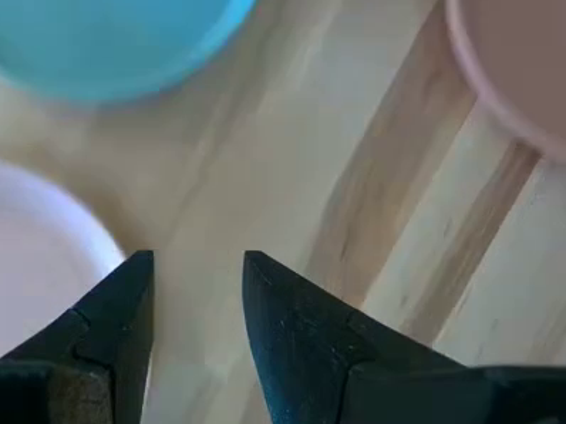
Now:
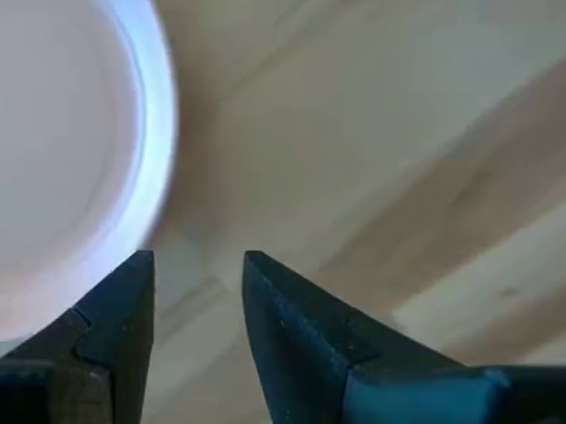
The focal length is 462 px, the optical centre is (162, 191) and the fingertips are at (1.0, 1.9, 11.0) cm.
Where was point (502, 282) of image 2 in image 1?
[398, 293]
